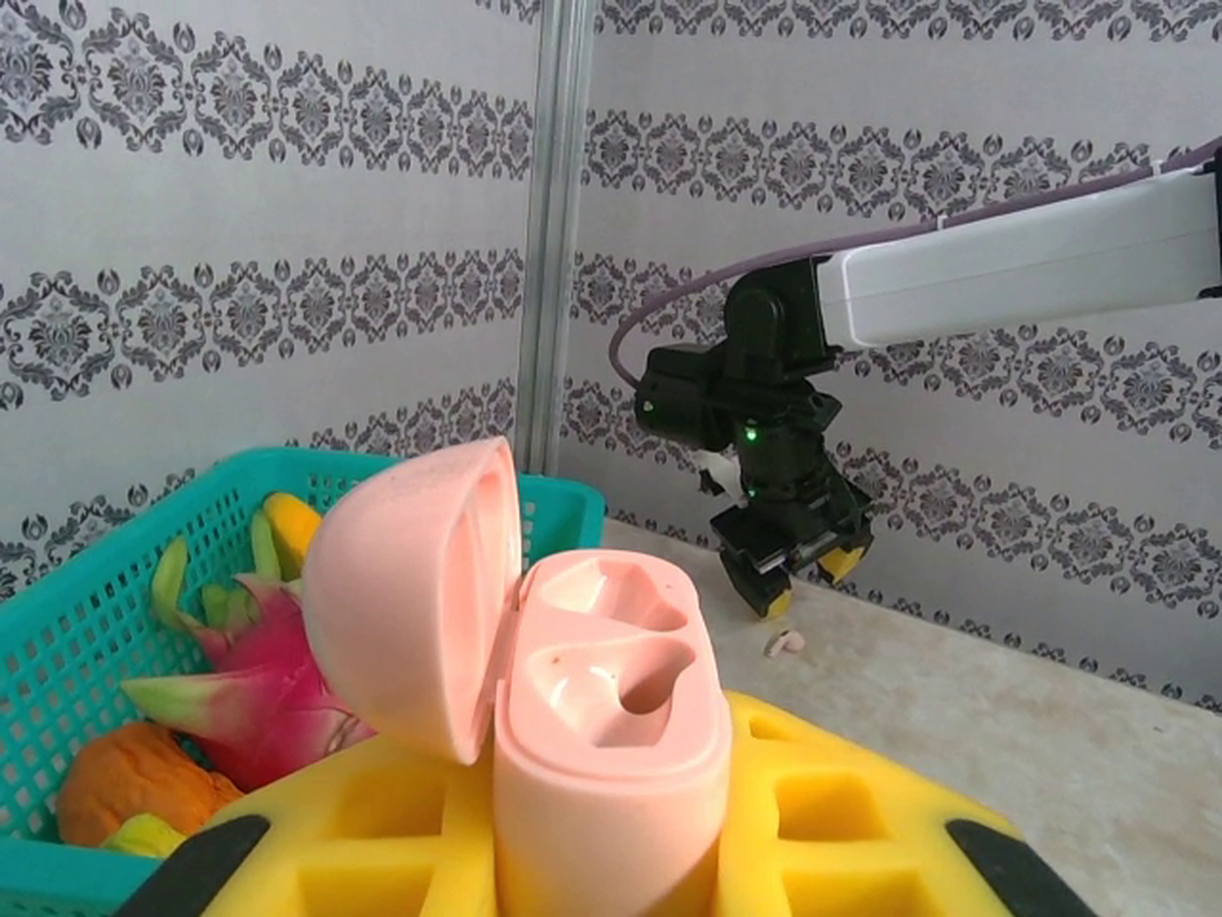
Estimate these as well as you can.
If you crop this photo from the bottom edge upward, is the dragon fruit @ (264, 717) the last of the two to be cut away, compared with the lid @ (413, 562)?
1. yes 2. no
2
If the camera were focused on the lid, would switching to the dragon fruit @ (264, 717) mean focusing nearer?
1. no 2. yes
1
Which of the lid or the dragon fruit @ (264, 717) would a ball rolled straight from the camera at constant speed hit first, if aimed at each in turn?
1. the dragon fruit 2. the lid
2
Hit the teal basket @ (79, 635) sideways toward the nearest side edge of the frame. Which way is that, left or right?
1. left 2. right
1
